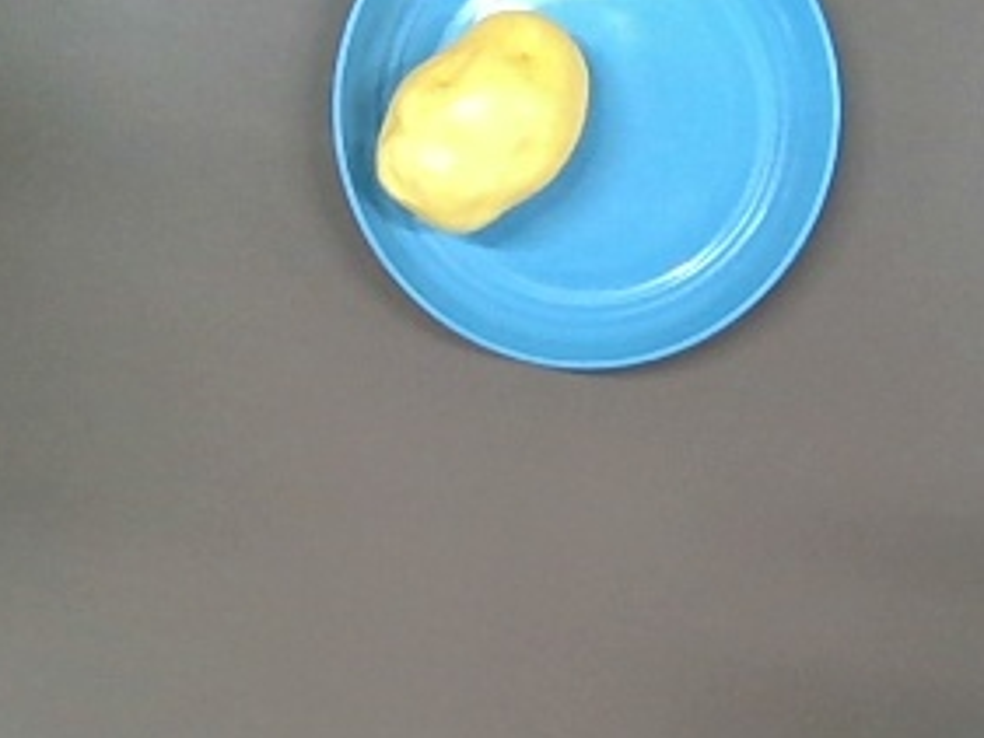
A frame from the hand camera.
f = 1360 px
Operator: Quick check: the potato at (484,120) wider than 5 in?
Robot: No
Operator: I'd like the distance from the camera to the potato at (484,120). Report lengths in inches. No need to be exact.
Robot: 20 in
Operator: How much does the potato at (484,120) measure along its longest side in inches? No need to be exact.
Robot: 4 in
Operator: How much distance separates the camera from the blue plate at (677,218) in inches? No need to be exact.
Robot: 22 in
